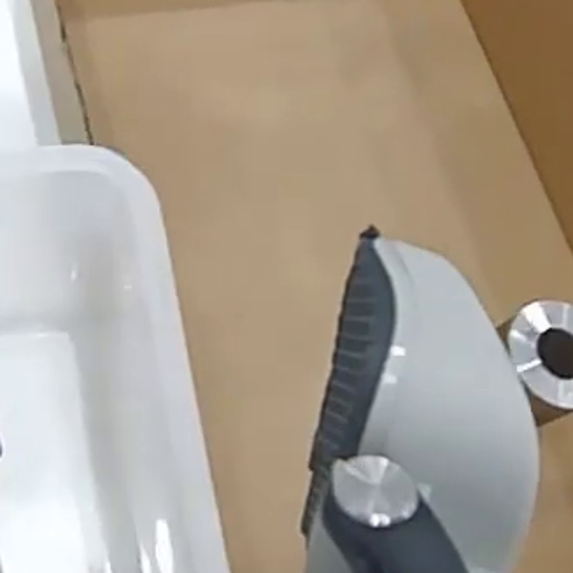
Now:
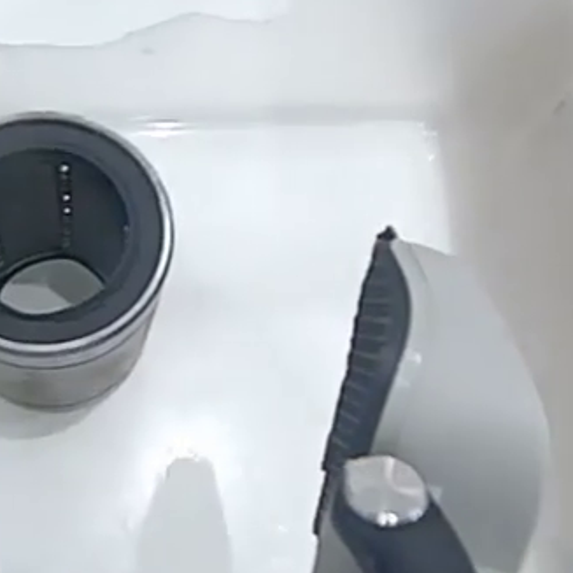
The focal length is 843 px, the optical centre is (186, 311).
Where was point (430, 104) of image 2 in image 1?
[51, 311]
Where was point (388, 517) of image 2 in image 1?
on the gripper
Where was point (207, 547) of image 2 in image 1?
out of view
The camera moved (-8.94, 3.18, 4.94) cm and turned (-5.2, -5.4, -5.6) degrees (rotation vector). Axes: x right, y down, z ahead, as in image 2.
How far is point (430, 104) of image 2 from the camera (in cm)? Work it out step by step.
In image 1: (51, 311)
Lens distortion: small
Corrected for the turn = (51, 311) rotated by (5.2, 5.4, 5.6) degrees = (135, 225)
Shift in x = 135 − 430 = -295 px
Pixels from centre = 135 − 186 = -51 px
Depth = (focal length × move right − pixels from centre × move ahead) / shift = (843 × (-8.94) − (-51) × 4.94) / (-295) = (-7536.42 − (-251.94)) / (-295) = -7284.48 / (-295) = 24.7 cm
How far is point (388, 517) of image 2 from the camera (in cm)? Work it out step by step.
In image 1: it moves with the camera, so can't triangulate
Estimated depth ≈ 8.6 cm
